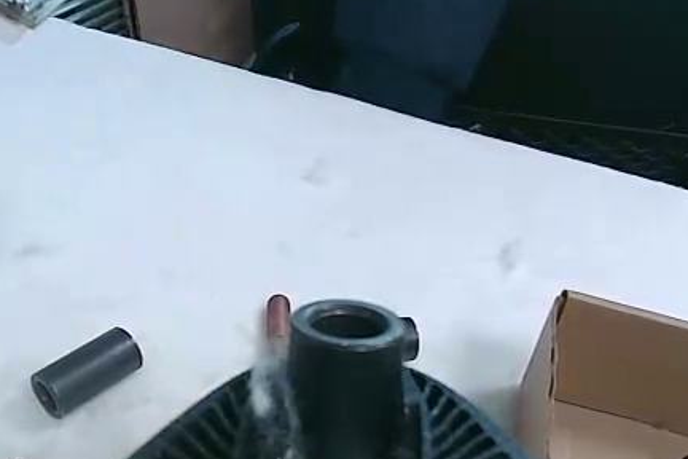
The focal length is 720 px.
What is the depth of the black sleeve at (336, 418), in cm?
12.1
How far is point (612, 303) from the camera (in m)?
0.258
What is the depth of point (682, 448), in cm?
28.1
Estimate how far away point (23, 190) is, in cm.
35.3
